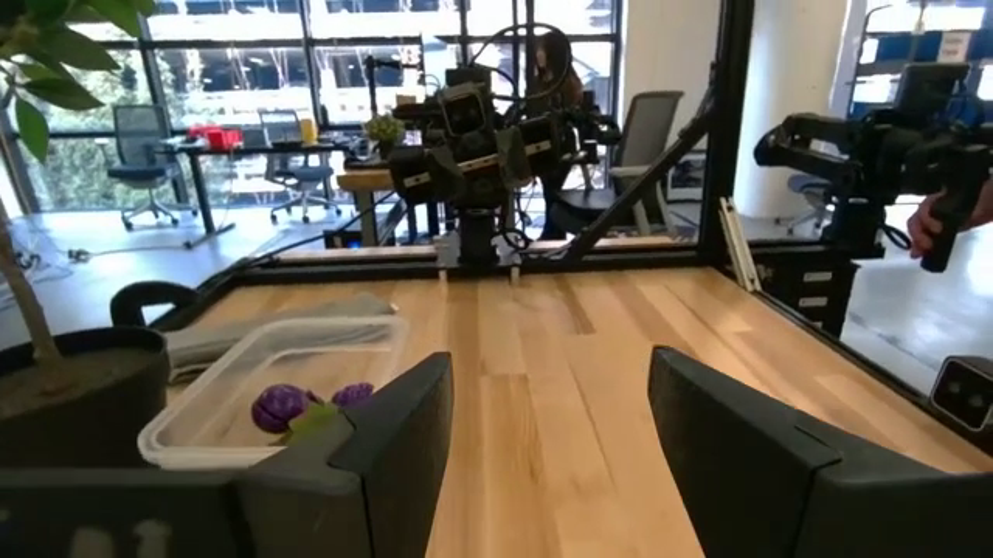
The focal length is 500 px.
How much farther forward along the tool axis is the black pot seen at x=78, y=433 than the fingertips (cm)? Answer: 14.0
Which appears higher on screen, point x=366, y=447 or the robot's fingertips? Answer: the robot's fingertips
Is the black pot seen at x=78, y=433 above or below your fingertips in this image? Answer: below
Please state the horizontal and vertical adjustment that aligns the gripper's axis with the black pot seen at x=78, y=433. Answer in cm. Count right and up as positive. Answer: (-25.2, -12.1)
